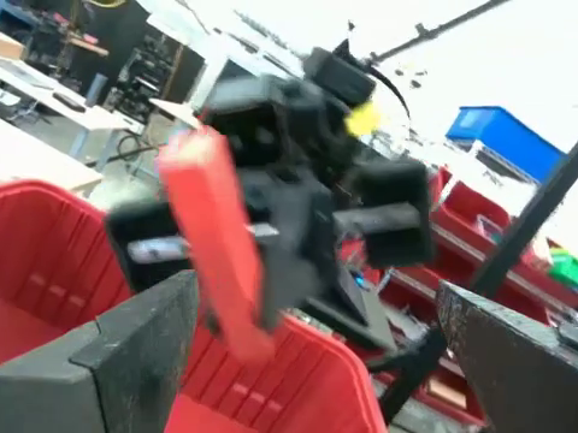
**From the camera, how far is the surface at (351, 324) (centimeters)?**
112.8cm

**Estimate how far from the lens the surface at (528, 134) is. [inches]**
80.4in

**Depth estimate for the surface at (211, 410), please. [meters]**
0.597m

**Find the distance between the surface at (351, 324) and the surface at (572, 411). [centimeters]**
111.0cm

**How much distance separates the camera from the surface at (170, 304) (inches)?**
3.4in

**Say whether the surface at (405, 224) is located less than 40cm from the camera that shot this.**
yes

